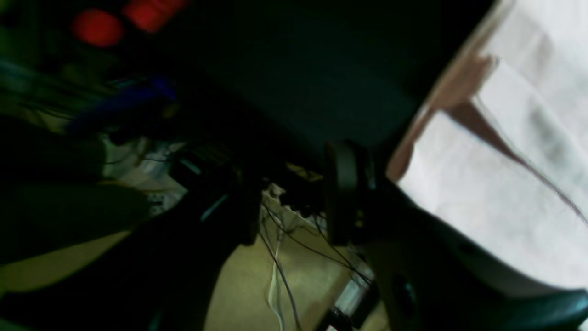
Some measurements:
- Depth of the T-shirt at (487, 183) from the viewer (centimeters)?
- ~18cm
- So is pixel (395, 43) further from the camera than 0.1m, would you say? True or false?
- true
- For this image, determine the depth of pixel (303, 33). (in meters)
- ~0.18m
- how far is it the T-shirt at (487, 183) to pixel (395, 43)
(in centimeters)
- ~12cm
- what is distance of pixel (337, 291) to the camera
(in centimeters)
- ~91cm
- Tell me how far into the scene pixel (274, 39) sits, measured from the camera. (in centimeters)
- ~18cm
